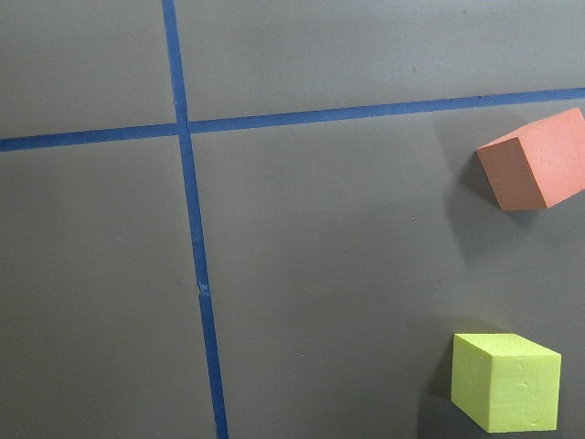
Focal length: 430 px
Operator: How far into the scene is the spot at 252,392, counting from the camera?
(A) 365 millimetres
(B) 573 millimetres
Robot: A
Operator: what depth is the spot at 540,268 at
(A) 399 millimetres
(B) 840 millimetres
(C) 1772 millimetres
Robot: A
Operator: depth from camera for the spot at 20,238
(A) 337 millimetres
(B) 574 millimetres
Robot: A
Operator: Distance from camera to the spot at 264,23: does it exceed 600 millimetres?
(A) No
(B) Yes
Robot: A
